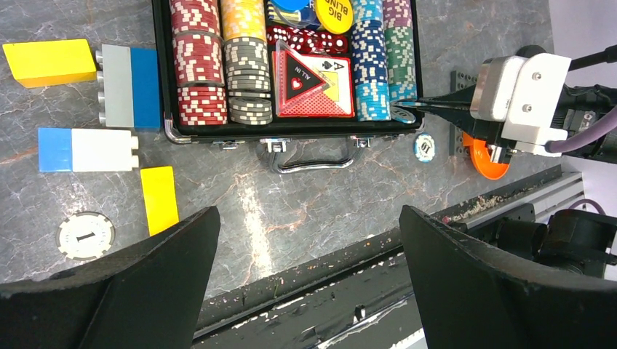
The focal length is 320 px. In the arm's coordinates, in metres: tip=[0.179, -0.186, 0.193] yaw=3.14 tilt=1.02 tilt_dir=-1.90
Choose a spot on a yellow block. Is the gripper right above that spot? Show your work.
Yellow block: pixel (48, 63)
Going straight down, the gripper lands at: (224, 203)
Offset right in the image ≈ -0.135 m
Offset up in the image ≈ 0.106 m
Image right, in the arm's axes = (cos(yaw), sin(yaw)) = (cos(3.14), sin(3.14)) = (-1.000, 0.002)
Image up, in the arm's axes = (-sin(yaw), cos(yaw)) = (-0.002, -1.000)
Move = offset right · image right + offset up · image up = -0.135 · (-1.000, 0.002) + 0.106 · (-0.002, -1.000) = (0.135, -0.106) m
Goal = tip + move = (0.179, -0.186) + (0.135, -0.106) = (0.314, -0.292) m
Distance to move = √(0.135² + (-0.106)²) = 0.172 m
Lined up (within 0.02 m)? 0.172 ≥ 0.02, so no
